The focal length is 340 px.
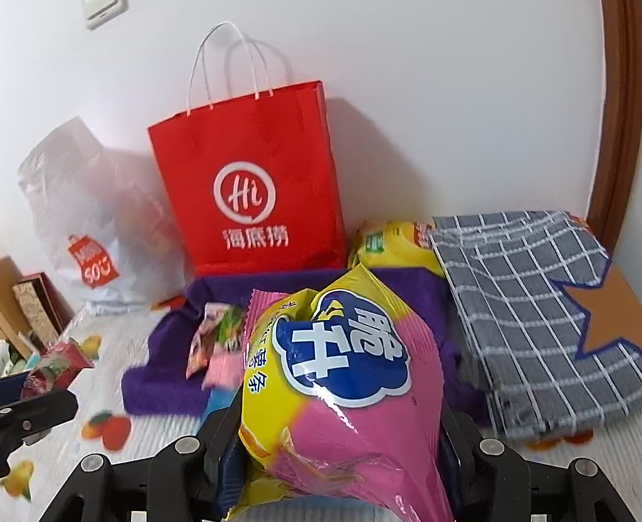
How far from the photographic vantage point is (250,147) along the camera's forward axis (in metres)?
0.377

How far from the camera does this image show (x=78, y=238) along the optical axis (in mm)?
413

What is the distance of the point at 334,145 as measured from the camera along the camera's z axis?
0.477 metres

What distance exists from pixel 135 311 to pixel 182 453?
511 mm

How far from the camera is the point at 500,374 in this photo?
0.829 feet

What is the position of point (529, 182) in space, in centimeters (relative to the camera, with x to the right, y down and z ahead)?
(34.0, -13.8, 46.6)

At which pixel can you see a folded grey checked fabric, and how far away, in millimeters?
(551,318), 321 millimeters

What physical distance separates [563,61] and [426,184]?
1.047ft

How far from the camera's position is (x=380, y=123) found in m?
0.452

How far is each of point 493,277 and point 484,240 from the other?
0.207 feet

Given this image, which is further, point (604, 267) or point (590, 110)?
point (590, 110)

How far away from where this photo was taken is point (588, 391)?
23.0cm

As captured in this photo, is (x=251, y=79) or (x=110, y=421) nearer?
(x=110, y=421)

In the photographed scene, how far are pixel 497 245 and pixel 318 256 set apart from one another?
0.825ft

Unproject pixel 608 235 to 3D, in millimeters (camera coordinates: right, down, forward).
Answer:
(513, -63, 438)

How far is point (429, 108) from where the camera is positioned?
0.429 meters

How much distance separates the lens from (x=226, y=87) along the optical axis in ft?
1.425

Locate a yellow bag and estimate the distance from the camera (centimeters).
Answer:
(388, 247), 46.4 centimeters

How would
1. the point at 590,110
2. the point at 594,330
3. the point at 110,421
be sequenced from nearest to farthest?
the point at 594,330 → the point at 110,421 → the point at 590,110
